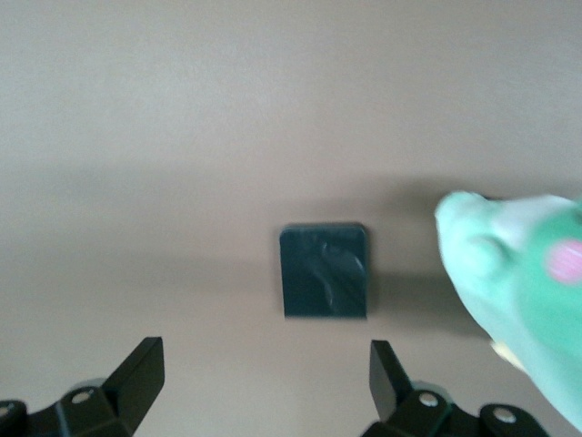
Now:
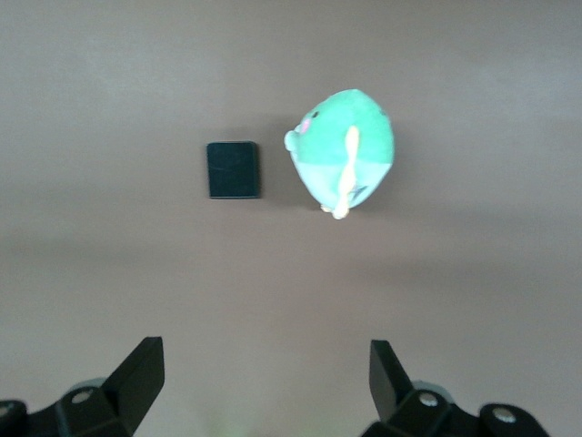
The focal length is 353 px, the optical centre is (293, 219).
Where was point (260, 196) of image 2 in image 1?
[370, 314]
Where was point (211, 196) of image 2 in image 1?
[285, 313]
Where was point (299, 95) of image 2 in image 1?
[450, 140]
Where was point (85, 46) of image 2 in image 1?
[81, 73]
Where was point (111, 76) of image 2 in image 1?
[121, 120]
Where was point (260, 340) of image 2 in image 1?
out of view
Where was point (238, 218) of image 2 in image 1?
[330, 346]
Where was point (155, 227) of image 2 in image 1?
[196, 352]
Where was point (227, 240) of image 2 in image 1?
[311, 378]
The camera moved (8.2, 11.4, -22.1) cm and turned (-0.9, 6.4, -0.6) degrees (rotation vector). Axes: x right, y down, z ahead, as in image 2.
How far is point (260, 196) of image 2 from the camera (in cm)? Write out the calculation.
Match in image 1: (370, 314)
Lens distortion: small
Corrected for the turn = (370, 314) rotated by (0.9, -6.4, 0.6) degrees = (328, 307)
Parallax in y = 307 - 196 = 111 px
Pixels from centre = 307 - 219 = 88 px
Depth = (focal length * move down - pixels from centre * move ahead) / parallax = (353 * 11.4 - 88 * (-22.1)) / 111 = (4024.2 - (-1944.8)) / 111 = 5969 / 111 = 53.8 cm
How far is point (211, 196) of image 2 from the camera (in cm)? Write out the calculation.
Match in image 1: (285, 313)
Lens distortion: small
Corrected for the turn = (285, 313) rotated by (0.9, -6.4, 0.6) degrees = (244, 308)
Parallax in y = 308 - 196 = 112 px
Pixels from centre = 308 - 219 = 89 px
Depth = (focal length * move down - pixels from centre * move ahead) / parallax = (353 * 11.4 - 89 * (-22.1)) / 112 = (4024.2 - (-1966.9)) / 112 = 5991.1 / 112 = 53.5 cm
